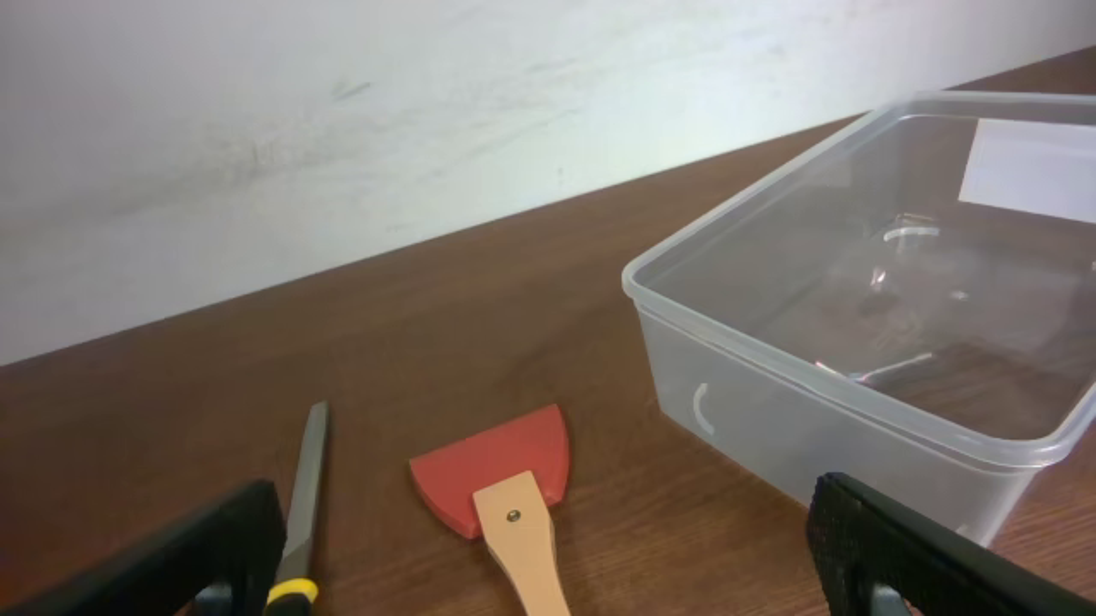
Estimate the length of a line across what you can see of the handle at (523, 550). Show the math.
Physical size ~ 2.9 cm
Edge pixels: (497, 559), (554, 540)
Size in the image = sqrt((554 - 497)**2 + (559 - 540)**2) = 60 px
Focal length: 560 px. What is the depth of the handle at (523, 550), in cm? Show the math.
Distance = focal length * physical size / size in the image = 560 * 2.9 / 60 = 27.1 cm
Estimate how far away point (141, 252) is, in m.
0.565
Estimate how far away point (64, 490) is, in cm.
39.8
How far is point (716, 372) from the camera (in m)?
0.264
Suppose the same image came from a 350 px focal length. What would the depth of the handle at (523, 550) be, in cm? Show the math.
Distance = focal length * physical size / size in the image = 350 * 2.9 / 60 = 16.9 cm
